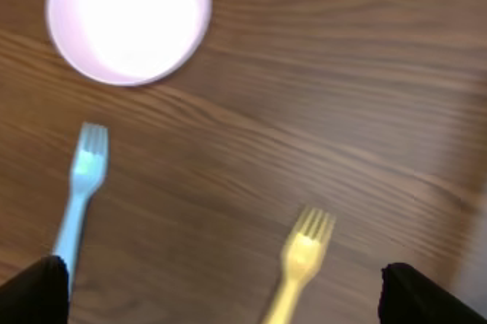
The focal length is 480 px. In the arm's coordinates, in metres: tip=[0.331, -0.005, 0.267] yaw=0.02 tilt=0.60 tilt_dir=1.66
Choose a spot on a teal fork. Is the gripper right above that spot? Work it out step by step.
Teal fork: at (89, 162)
Where the gripper would land: (245, 205)
Error right in the image ≈ -0.121 m
Error up in the image ≈ 0.032 m
Image right, in the arm's axes = (cos(yaw), sin(yaw)) = (cos(0.02), sin(0.02)) = (1.000, 0.020)
Image up, in the arm's axes = (-sin(yaw), cos(yaw)) = (-0.020, 1.000)
Move = error right * image right + error up * image up = -0.121 * (1.000, 0.020) + 0.032 * (-0.020, 1.000) = (-0.122, 0.030) m
New position = tip + move = (0.331, -0.005) + (-0.122, 0.030) = (0.209, 0.025) m
Length of the move = sqrt((-0.122)^2 + 0.030^2) = 0.126 m
Lined up (within 0.02 m)? 0.126 >= 0.02, so no
